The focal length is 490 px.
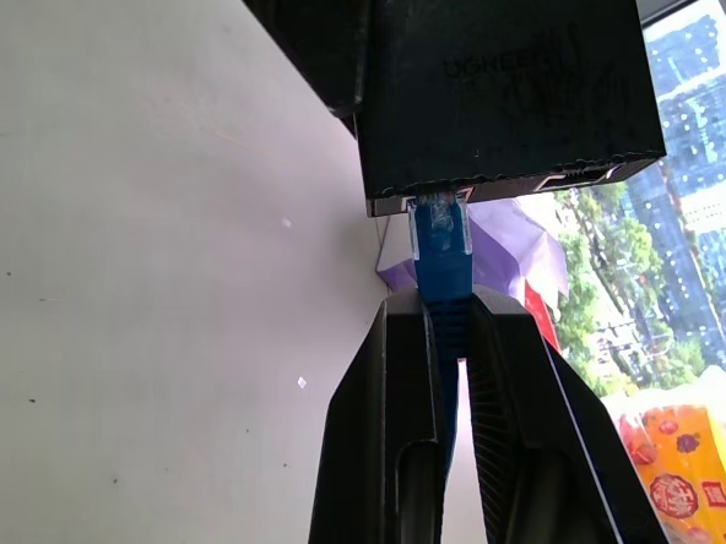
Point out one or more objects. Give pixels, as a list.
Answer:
- cable (440, 240)

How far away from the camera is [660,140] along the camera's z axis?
75mm

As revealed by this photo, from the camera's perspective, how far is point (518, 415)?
0.063m

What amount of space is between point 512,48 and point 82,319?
0.172m

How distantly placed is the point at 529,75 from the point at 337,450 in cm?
6.4

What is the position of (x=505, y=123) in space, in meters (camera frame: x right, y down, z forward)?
(0.023, -0.024, 0.078)

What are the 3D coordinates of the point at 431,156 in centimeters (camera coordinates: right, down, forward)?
(1.1, -1.9, 7.8)

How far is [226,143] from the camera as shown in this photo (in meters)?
0.278

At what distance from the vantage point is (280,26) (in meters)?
0.067

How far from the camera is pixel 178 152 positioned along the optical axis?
0.808 ft

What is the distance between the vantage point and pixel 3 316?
0.512 feet

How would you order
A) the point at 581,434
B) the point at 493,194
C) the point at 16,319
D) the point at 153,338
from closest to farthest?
1. the point at 581,434
2. the point at 493,194
3. the point at 16,319
4. the point at 153,338

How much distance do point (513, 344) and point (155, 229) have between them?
18.8cm

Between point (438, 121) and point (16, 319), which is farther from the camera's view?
point (16, 319)

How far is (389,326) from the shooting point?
0.265 feet

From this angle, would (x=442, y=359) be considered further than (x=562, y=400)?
Yes

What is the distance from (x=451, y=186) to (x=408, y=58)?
0.022 meters

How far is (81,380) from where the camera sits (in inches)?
6.77
